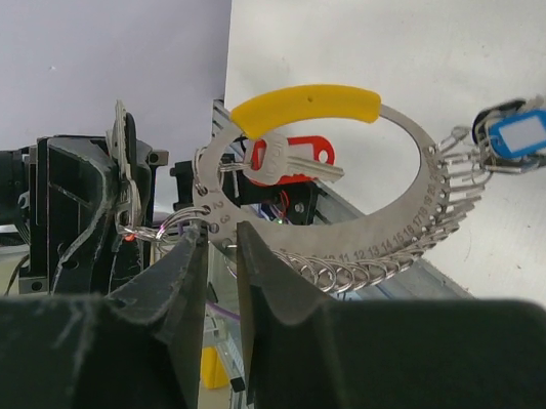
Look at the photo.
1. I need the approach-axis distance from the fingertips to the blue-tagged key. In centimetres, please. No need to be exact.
8
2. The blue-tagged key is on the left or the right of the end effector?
right
